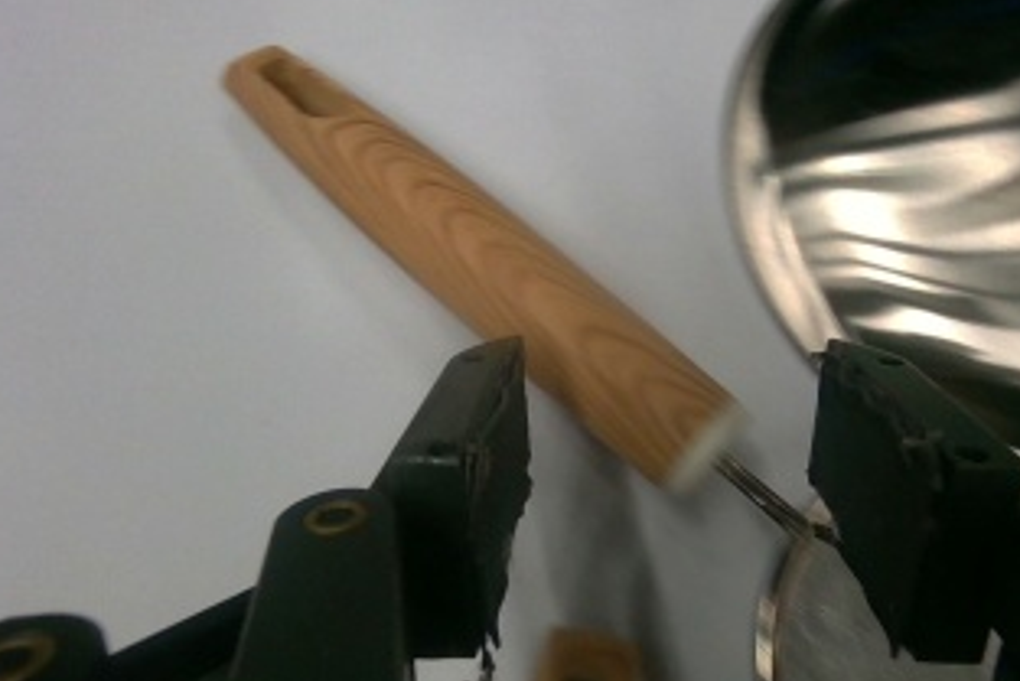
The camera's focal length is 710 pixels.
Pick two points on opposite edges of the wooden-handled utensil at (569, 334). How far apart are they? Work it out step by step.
Physical size: about 15.0 cm
Edge pixels: (242, 55), (797, 530)
Apparent size = sqrt((797 - 242)^2 + (530 - 55)^2) = 731 px
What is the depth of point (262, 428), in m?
0.135
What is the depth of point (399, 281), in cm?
14.5
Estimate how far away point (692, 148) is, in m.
0.158
